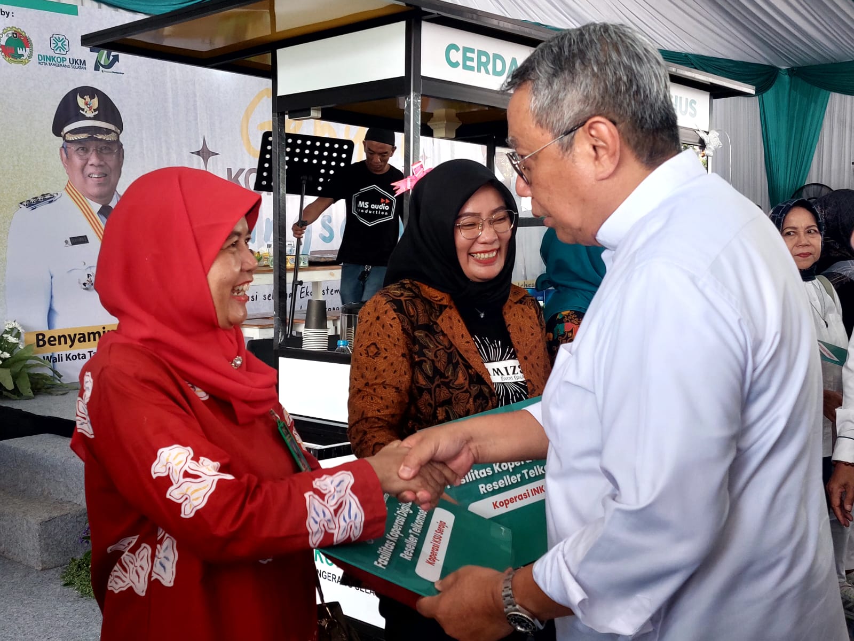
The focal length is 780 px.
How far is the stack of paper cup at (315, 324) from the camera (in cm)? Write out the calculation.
Edge pixels: (315, 299), (315, 350)
True size ≈ 29.2 cm
Size in pixels = 350 − 299 = 51 px
Distance = focal length × true size / size in pixels = 780 × 29.2 / 51 = 446.6 cm
